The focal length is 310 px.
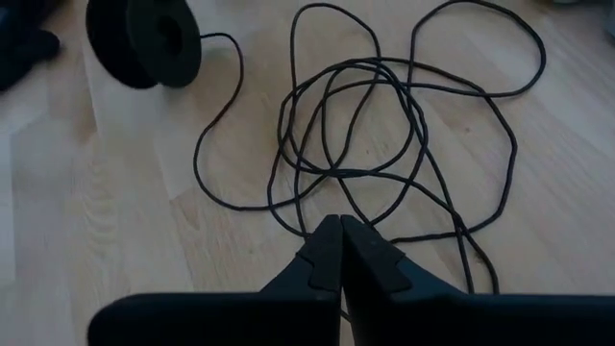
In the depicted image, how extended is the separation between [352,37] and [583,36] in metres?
0.13

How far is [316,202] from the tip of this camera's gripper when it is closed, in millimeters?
70

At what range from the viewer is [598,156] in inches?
5.89

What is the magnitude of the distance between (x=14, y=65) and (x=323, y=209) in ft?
1.09

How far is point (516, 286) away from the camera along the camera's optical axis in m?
0.14

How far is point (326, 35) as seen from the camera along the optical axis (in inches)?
8.54

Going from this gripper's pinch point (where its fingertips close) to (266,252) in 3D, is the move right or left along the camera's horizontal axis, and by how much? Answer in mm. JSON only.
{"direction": "left", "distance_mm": 35}

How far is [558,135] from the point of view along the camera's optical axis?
0.16 meters

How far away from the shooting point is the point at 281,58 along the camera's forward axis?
22.1 centimetres

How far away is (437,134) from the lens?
17.4 cm

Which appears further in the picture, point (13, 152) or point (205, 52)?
point (13, 152)

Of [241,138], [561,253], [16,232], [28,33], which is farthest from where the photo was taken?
[28,33]

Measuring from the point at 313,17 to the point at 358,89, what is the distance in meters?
0.07

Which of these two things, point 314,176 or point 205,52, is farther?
point 205,52

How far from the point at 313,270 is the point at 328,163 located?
12.3 cm

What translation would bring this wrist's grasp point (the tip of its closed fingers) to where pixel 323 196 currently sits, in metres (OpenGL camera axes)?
(-0.003, 0.006, -0.070)

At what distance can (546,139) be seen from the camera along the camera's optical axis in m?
0.16

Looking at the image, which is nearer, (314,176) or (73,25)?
(314,176)

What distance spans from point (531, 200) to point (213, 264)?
0.569 ft

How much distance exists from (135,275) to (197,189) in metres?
0.07

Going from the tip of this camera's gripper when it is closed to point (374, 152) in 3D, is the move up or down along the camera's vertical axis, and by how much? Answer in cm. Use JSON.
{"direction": "up", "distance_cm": 3.1}

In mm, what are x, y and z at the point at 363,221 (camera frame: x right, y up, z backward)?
(29, -25, -168)

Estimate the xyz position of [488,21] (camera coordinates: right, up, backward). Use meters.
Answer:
(0.109, 0.093, -0.188)

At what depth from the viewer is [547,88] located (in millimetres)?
166

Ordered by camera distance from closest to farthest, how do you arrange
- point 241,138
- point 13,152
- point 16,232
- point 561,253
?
point 561,253 < point 241,138 < point 16,232 < point 13,152

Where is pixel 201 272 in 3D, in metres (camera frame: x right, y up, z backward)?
(-0.064, -0.058, -0.184)

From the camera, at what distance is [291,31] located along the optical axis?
225mm
